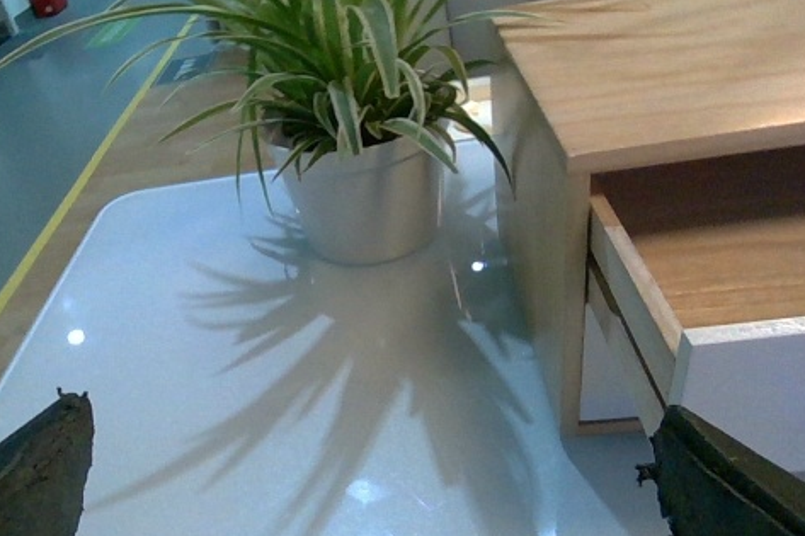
Work out how far the drawer near (722, 257) is from the camera's viewpoint.
Answer: about 35.7 cm
The drawer near (722, 257) is on the left or the right of the end effector?
Answer: right
